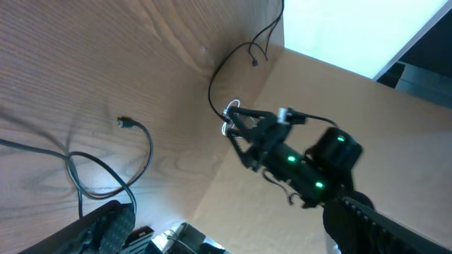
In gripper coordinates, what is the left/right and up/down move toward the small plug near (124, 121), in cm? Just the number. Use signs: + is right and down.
[-15.0, 6.6]
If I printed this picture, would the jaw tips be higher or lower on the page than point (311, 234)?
higher
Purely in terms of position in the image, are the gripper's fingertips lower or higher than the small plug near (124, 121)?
lower
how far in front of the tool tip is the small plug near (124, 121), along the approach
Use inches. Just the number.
9.2
